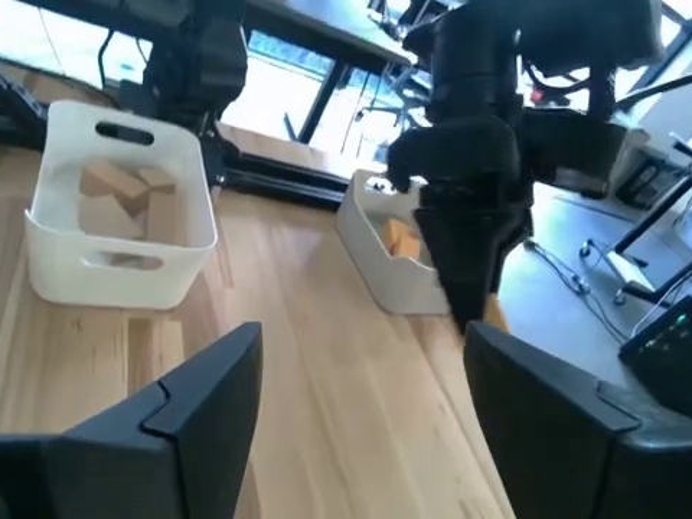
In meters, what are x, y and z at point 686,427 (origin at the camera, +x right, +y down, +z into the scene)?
(0.045, 0.022, 0.063)

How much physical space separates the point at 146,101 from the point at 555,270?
337.5 centimetres

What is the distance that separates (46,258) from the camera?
12.97 inches

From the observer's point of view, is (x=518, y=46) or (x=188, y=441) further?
(x=518, y=46)

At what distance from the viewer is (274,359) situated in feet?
1.405

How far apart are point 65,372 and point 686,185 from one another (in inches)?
169.95

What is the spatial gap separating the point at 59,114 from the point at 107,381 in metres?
0.262

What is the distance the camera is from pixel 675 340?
2647 millimetres

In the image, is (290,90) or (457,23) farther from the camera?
(290,90)

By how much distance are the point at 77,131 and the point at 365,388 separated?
14.95 inches

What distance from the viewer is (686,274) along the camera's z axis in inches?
131.65

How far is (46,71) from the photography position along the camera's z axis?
603 mm

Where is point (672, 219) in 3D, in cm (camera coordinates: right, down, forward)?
(305.9, -37.3, 450.0)

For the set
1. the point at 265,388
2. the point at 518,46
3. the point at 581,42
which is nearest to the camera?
the point at 581,42

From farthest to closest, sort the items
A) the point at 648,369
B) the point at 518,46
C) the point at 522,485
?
the point at 648,369
the point at 518,46
the point at 522,485

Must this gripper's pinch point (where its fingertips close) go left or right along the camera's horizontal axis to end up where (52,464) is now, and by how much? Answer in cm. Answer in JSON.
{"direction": "left", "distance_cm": 2.8}

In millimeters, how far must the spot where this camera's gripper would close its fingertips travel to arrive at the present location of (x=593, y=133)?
263

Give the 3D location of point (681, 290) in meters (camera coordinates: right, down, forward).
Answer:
(2.382, 0.221, 3.413)

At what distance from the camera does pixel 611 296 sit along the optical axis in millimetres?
3491

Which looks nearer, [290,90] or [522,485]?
[522,485]

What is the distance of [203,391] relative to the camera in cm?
7.0

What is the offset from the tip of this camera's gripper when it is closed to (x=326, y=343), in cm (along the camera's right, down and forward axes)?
(-2.6, 6.7, 36.6)

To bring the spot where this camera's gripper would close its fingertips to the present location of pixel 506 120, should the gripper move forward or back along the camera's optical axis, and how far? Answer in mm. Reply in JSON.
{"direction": "forward", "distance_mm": 199}

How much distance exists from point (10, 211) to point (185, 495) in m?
0.459

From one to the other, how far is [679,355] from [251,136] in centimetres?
281.7

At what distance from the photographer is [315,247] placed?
1.954 ft

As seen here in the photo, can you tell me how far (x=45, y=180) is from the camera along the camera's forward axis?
15.64 inches
